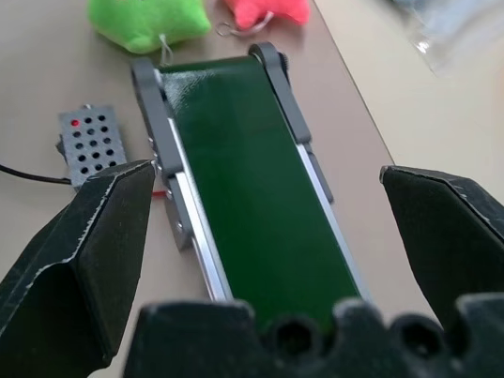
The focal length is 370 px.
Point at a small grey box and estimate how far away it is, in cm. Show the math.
Location: (91, 143)
Edges: (62, 152), (120, 136)
Span in the image = √((120 - 62)² + (152 - 136)²) = 60 px
True span ≈ 4.0 cm
Distance = focal length × true span / span in the image = 370 × 4.0 / 60 = 24.7 cm
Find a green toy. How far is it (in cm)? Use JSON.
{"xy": [145, 9], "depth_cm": 30.4}
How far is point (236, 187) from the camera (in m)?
0.241
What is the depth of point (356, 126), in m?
0.372
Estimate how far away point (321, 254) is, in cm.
23.7
